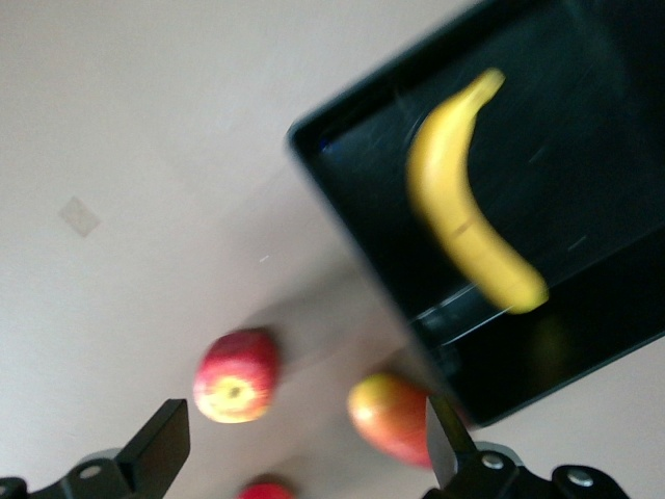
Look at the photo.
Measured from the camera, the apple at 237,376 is 31 centimeters away.
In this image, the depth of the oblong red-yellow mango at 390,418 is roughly 34 centimeters.
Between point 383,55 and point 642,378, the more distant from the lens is point 642,378.
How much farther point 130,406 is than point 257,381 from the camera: 7 centimeters.
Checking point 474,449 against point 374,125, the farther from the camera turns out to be point 374,125.
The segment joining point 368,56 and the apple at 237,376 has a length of 27 centimeters.
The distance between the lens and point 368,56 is 31 centimeters.
